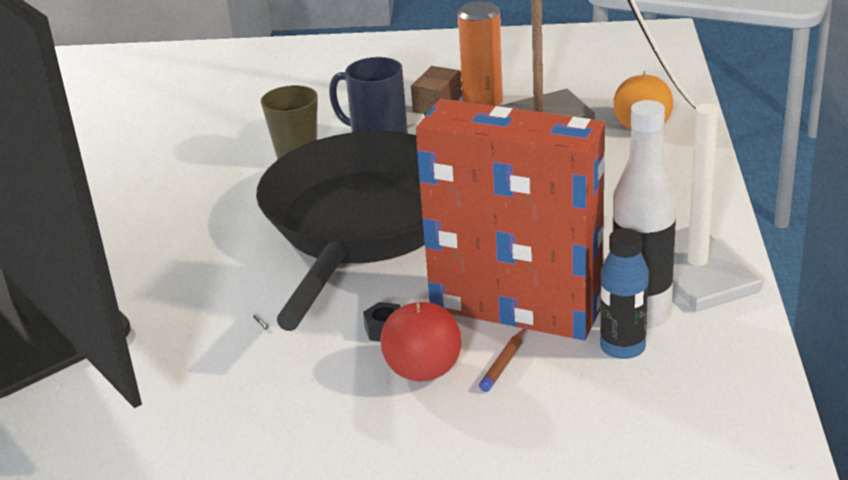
the marker at pixel 502,361 distance from lens (metres):
1.24
the box at pixel 435,88 depth from viewpoint (metres):
1.66
distance between the surface at 337,414 and the bottle at pixel 624,296 (metres):
0.29
